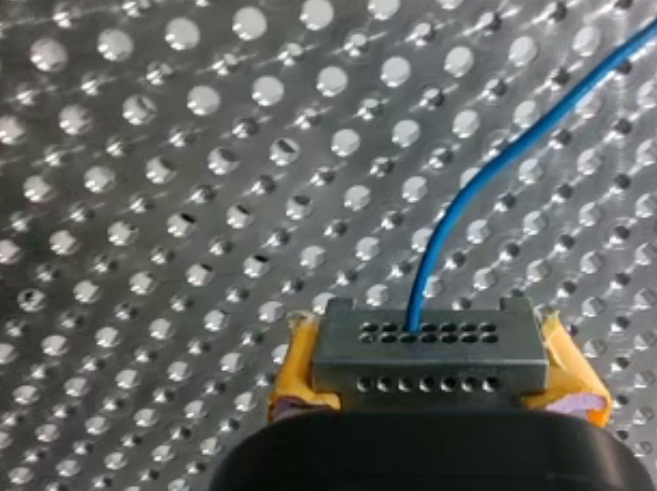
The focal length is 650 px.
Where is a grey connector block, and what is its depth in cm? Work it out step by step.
Pixel: (468, 365)
Opposite edges: (313, 355), (543, 352)
Size in pixels = √((543 − 313)² + (355 − 352)²) = 230 px
Actual size ≈ 4.0 cm
Depth = focal length × actual size ÷ size in pixels = 650 × 4.0 ÷ 230 = 11.3 cm
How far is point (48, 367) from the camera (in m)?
0.244
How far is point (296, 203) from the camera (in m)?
0.220
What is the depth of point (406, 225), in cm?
22.6
